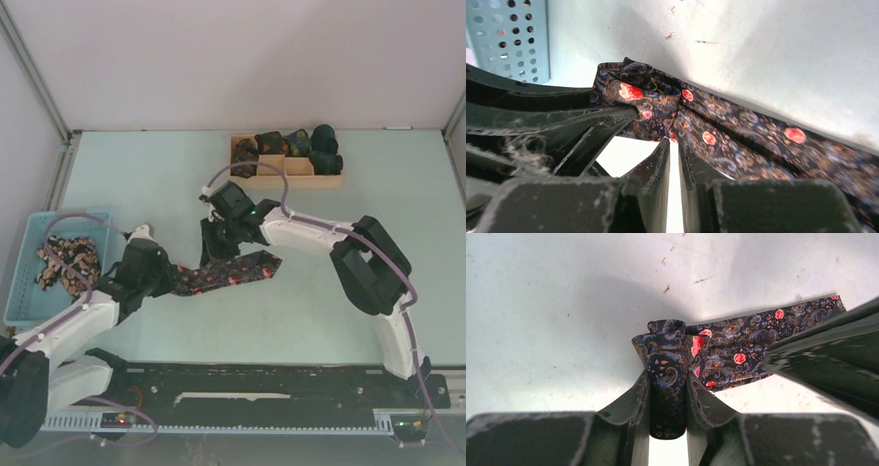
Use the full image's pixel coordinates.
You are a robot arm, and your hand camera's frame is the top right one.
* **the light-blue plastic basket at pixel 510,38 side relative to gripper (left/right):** Left.
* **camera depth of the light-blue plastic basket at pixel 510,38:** 237 millimetres.
